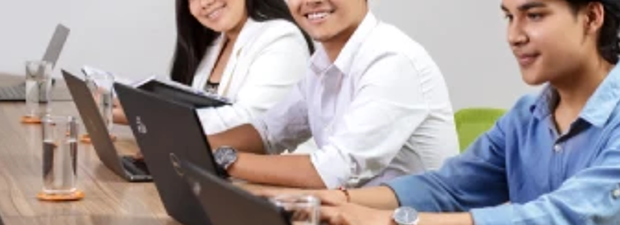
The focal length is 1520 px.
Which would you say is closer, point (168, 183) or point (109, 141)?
point (168, 183)

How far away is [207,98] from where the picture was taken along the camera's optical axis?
3.68m

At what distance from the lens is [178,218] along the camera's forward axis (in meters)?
2.76

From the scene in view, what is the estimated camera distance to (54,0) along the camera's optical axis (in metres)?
5.47

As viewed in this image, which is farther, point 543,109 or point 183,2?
point 183,2

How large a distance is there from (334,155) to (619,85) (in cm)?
80

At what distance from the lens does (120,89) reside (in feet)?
9.24

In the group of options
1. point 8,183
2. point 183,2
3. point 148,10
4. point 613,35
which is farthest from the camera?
point 148,10

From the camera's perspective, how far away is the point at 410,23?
5.81m

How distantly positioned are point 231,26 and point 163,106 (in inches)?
66.2

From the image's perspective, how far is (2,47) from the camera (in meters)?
5.46

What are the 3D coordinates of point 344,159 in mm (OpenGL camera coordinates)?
(71, -98, -3170)

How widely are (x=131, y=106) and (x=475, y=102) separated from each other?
3.29 m

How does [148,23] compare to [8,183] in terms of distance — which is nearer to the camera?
[8,183]

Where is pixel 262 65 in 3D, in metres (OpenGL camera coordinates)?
(-0.12, 0.12, -4.04)

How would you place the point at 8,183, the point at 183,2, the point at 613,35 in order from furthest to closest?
the point at 183,2 → the point at 8,183 → the point at 613,35

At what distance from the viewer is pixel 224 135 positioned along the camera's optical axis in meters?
3.73

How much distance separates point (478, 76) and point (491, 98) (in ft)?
0.36

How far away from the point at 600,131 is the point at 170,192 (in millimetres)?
778

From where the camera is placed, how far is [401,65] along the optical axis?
3.25 m

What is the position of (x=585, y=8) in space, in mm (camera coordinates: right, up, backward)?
(462, 175, -2547)

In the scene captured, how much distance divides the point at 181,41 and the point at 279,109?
865 mm

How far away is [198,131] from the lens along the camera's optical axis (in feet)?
8.15
